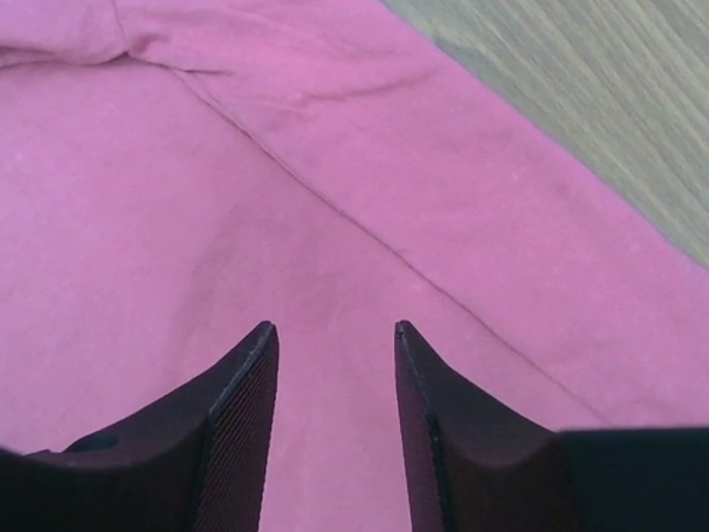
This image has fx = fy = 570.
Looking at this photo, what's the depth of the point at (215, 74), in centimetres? About 27.3 centimeters from the camera.
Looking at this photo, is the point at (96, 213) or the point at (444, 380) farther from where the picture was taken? My answer is the point at (96, 213).
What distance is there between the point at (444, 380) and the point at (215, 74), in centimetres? Straight line: 22.1 centimeters.
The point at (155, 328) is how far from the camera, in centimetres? It's 27.7 centimeters away.
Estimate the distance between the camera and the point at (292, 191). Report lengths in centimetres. Depth: 27.2 centimeters.
